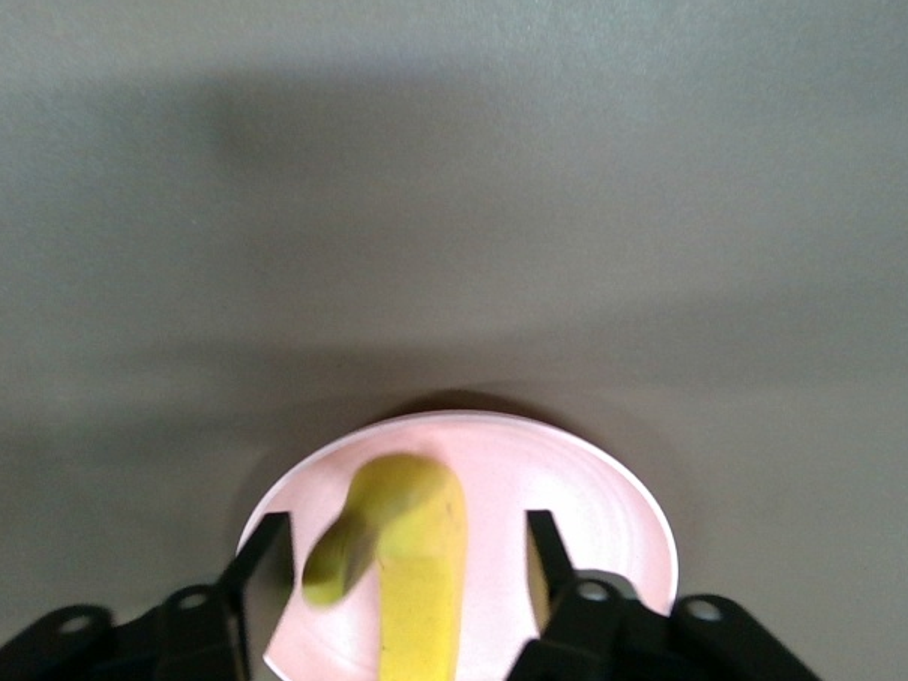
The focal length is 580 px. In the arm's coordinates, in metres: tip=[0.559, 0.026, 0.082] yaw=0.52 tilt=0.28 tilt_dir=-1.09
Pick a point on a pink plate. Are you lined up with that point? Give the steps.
Pink plate: at (515, 465)
Where the gripper would land: (414, 482)
Error right in the image ≈ 0.040 m
Error up in the image ≈ -0.030 m, after correcting for the viewing angle (in raw pixels, the point is above the landing spot)
Image right, in the arm's axes = (cos(yaw), sin(yaw)) = (cos(0.52), sin(0.52)) = (0.868, 0.497)
Image up, in the arm's axes = (-sin(yaw), cos(yaw)) = (-0.497, 0.868)
Move = error right · image right + error up · image up = 0.040 · (0.868, 0.497) + (-0.030) · (-0.497, 0.868) = (0.050, -0.006) m
Target = tip + move = (0.559, 0.026) + (0.050, -0.006) = (0.609, 0.020) m
Distance to move = √(0.050² + (-0.006)²) = 0.050 m
Lined up (within 0.02 m)? 0.050 ≥ 0.02, so no
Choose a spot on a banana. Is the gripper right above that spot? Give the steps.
Banana: at (402, 518)
Where the gripper would land: (414, 482)
Error right in the image ≈ -0.003 m
Error up in the image ≈ -0.006 m
Image right, in the arm's axes = (cos(yaw), sin(yaw)) = (cos(0.52), sin(0.52)) = (0.868, 0.497)
Image up, in the arm's axes = (-sin(yaw), cos(yaw)) = (-0.497, 0.868)
Move = error right · image right + error up · image up = -0.003 · (0.868, 0.497) + (-0.006) · (-0.497, 0.868) = (0.000, -0.007) m
Target = tip + move = (0.559, 0.026) + (0.000, -0.007) = (0.559, 0.019) m
Distance to move = √(0.000² + (-0.007)²) = 0.007 m
Lined up (within 0.02 m)? 0.007 < 0.02, so yes
